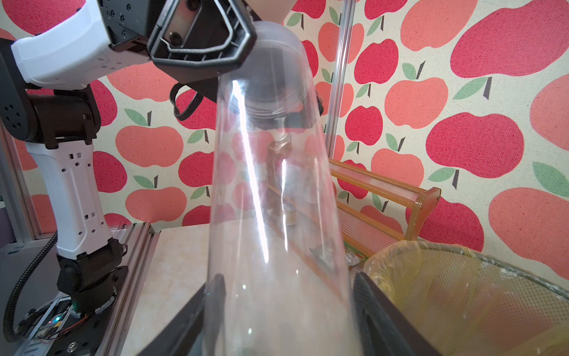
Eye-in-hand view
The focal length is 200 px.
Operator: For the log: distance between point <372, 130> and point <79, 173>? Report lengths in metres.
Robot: About 0.80 metres.
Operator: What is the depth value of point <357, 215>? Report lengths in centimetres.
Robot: 59 centimetres, roughly.
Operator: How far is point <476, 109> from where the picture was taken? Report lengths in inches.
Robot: I'd estimate 19 inches.
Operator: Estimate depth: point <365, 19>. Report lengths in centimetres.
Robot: 75 centimetres from the camera.
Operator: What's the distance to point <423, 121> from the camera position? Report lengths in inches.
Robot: The depth is 23 inches.
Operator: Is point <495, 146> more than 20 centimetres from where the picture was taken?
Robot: yes
